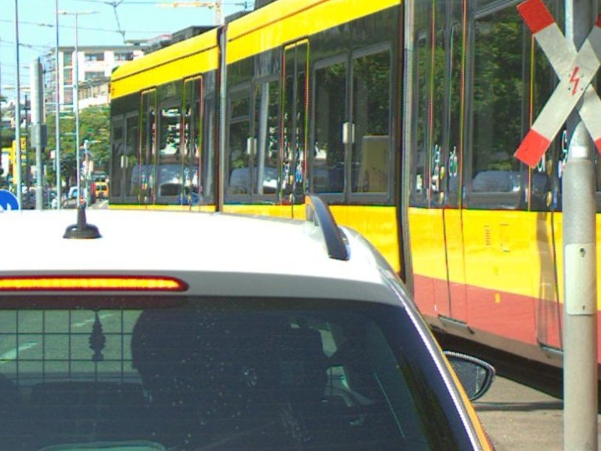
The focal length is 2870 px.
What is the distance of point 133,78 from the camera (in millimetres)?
44359

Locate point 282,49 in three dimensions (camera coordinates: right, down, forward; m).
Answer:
(-0.19, -1.87, 30.67)

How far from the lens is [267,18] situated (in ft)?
104

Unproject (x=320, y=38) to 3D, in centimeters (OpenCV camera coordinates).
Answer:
(20, -183, 2828)

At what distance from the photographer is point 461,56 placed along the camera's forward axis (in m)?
20.9

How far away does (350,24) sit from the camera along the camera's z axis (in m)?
26.3

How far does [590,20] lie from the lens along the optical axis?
13.6 m

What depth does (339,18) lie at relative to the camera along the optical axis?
2712 centimetres

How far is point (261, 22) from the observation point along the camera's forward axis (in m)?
32.4

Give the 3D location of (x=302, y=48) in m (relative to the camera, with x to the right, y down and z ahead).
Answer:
(0.02, -1.80, 29.30)

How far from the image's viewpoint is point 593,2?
13628mm

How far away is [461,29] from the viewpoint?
20.8m
